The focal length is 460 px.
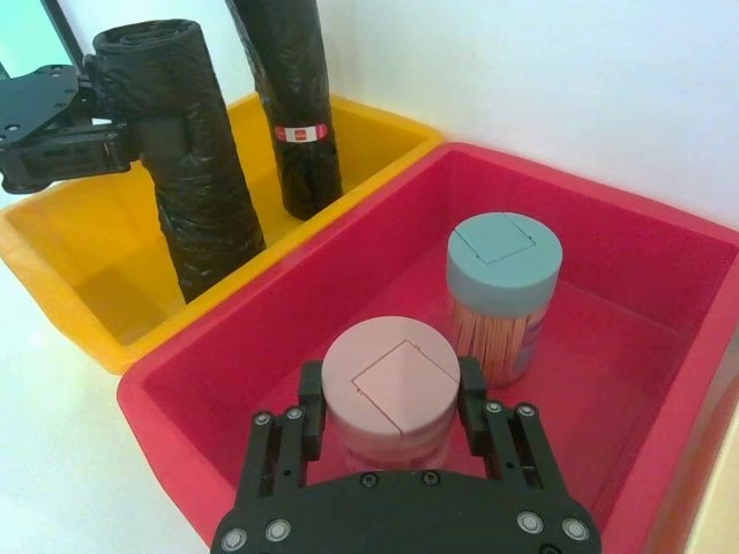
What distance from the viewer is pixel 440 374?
15.4 centimetres

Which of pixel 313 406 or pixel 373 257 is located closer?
pixel 313 406

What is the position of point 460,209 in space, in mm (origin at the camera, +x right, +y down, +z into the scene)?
(59, -45, 302)

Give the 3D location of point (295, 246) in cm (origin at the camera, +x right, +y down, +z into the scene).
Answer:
(-3.8, -1.5, 22.8)

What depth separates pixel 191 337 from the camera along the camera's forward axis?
7.55 inches

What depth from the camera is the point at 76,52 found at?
64.1cm

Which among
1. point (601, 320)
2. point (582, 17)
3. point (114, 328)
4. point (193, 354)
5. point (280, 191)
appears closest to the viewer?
point (193, 354)

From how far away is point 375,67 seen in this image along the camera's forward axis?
319 mm

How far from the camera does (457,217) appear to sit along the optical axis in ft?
1.005

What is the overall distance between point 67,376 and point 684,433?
0.308 meters

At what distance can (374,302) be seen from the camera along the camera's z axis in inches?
11.04

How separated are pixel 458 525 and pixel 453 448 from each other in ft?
0.419

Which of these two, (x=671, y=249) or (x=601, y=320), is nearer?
(x=671, y=249)

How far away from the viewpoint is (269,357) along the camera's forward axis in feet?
0.757

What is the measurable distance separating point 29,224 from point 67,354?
8.4cm

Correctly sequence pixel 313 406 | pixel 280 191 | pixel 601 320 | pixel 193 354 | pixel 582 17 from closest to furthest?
1. pixel 313 406
2. pixel 193 354
3. pixel 582 17
4. pixel 601 320
5. pixel 280 191

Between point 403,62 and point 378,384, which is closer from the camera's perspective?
point 378,384

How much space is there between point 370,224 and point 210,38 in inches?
11.73

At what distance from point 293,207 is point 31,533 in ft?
0.775

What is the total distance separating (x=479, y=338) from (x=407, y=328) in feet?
0.189

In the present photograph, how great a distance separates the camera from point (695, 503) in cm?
12.8

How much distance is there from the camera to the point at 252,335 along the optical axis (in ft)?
0.708

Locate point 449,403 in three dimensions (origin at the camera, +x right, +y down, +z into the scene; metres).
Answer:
(0.026, 0.041, 0.148)
